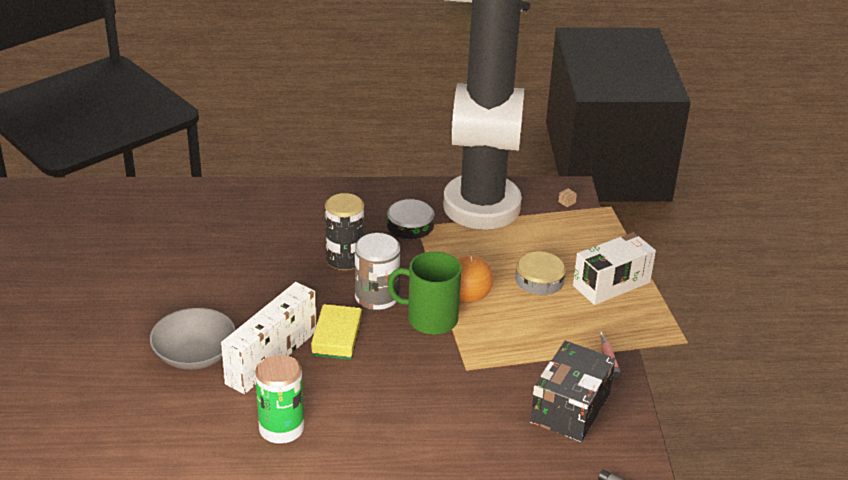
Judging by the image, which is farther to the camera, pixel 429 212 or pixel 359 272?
pixel 429 212

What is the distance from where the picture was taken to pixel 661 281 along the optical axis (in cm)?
347.2

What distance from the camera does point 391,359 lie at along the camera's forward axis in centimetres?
198.1

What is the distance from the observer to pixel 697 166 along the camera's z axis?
3.94 meters

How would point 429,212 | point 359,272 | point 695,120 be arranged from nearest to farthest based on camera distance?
1. point 359,272
2. point 429,212
3. point 695,120

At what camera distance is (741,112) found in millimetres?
4218

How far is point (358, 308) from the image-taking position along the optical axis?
2.04 metres

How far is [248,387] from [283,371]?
0.16 metres

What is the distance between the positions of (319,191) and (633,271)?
2.023ft

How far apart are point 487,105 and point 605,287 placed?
370 millimetres

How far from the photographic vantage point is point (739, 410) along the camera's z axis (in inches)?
120.99

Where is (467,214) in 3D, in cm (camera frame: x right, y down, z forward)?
(7.8, -4.6, 224.6)

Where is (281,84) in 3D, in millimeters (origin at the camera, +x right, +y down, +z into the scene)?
(-488, -533, 4276)

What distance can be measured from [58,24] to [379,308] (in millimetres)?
1653

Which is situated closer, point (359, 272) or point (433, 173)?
point (359, 272)

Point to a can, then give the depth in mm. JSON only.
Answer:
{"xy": [280, 398], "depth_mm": 1769}

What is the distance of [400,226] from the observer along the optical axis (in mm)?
2213

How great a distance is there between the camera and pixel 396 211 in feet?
7.35
